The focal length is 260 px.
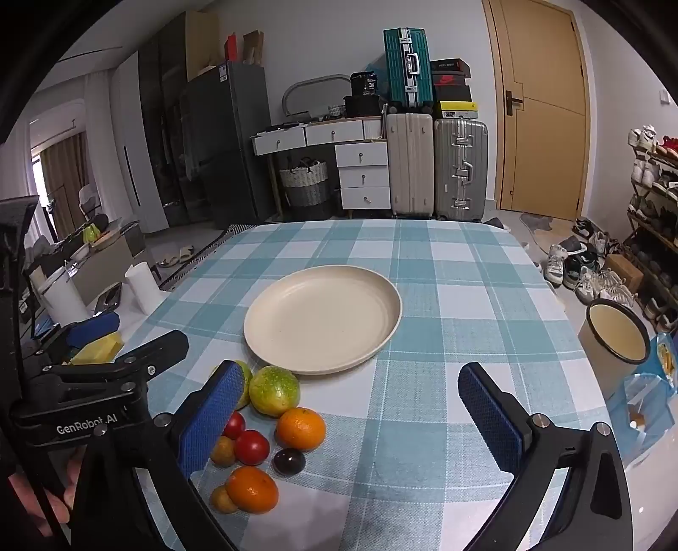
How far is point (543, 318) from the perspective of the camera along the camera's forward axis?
31.9cm

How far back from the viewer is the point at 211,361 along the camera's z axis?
339mm

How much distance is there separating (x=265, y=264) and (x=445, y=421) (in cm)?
47.5

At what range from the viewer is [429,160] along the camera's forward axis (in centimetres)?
177.2

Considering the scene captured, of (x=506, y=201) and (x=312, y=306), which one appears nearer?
(x=312, y=306)

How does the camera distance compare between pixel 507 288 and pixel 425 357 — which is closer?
pixel 425 357

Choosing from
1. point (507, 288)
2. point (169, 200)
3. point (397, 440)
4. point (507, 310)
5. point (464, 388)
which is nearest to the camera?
point (464, 388)

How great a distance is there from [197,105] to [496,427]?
3.172m

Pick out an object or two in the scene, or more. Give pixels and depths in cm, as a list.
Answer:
- bare plate (322,318): 38.3 cm
- clustered fruit (301,429): 21.3 cm
- counter (466,271): 44.5 cm

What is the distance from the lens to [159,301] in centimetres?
60.8

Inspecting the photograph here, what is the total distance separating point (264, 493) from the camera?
0.161 m

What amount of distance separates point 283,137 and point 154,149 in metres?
2.062

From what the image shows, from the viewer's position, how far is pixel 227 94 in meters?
1.713

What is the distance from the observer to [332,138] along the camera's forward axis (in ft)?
6.097

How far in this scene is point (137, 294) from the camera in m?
0.554

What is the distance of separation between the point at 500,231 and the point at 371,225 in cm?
33.3

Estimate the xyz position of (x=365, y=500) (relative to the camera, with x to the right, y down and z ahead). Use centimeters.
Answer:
(1.2, 18.6, 18.0)

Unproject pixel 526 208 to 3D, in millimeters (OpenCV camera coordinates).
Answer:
(1909, -930, 2253)
